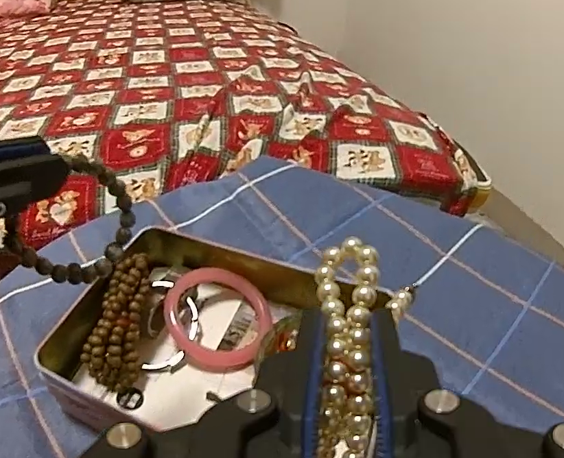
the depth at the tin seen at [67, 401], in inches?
It's roughly 8.4 inches from the lens.
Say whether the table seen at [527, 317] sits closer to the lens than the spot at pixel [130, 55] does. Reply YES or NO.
YES
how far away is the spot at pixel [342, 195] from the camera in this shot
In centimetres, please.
Looks like 42.7 centimetres.
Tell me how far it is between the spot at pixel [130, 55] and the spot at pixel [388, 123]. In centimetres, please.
Approximately 61.9 centimetres.
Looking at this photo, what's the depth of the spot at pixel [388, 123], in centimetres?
About 63.7 centimetres.
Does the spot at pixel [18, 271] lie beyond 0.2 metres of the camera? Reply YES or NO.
YES
